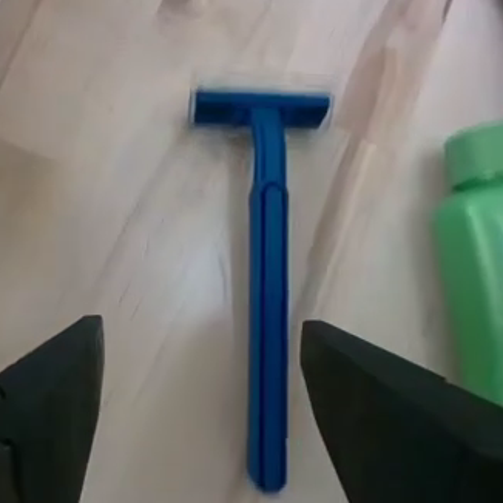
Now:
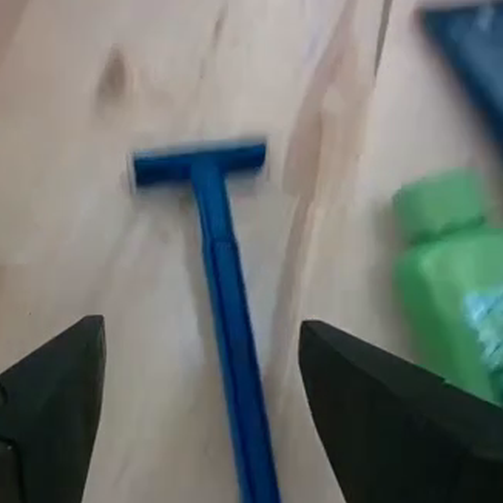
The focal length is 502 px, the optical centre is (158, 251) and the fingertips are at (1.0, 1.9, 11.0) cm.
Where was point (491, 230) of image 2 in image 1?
out of view
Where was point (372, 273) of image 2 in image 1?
[415, 215]
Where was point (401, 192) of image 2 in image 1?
[456, 136]
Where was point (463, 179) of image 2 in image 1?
out of view
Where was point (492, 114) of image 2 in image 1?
out of view
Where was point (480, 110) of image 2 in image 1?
out of view
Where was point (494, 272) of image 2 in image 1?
out of view
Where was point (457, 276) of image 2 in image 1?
[500, 225]
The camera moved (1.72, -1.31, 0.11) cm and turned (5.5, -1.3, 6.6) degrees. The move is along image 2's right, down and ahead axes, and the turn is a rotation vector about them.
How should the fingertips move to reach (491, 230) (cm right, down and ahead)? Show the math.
Match in image 1: out of view, so can't triangulate
Depth ~ 14.3 cm
Right of the camera = (x - centre x) * depth / focal length = (491 - 158) * 14.3 / 502 = 9.5 cm
Down from the camera = (y - centre y) * depth / focal length = (230 - 251) * 14.3 / 502 = -0.6 cm
From the fingertips = (right, down, depth) - fingertips = (9.5, -0.6, 14.3) - (1.0, 1.9, 11.0) = (8.5, -2.5, 3.3) cm
Would the fingertips close on that exact spot? no
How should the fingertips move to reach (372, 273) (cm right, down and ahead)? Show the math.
Match in image 1: (415, 215)
Lens distortion: small
Corrected for the turn = (415, 215) rotated by (-5.5, 1.3, -6.6) degrees = (425, 233)
Disparity in x = 425 - 372 = 53 px
Pixels from centre = 425 - 158 = 267 px
Depth = (focal length * move right - pixels from centre * move ahead) / disparity = (502 * 1.72 - 267 * 0.11) / 53 = (863.44 - 29.37) / 53 = 834.07 / 53 = 15.7 cm
Right of the camera = (x - centre x) * depth / focal length = (372 - 158) * 15.7 / 502 = 6.7 cm
Down from the camera = (y - centre y) * depth / focal length = (273 - 251) * 15.7 / 502 = 0.7 cm
From the fingertips = (right, down, depth) - fingertips = (6.7, 0.7, 15.7) - (1.0, 1.9, 11.0) = (5.7, -1.2, 4.7) cm
Would the fingertips close on that exact spot? no
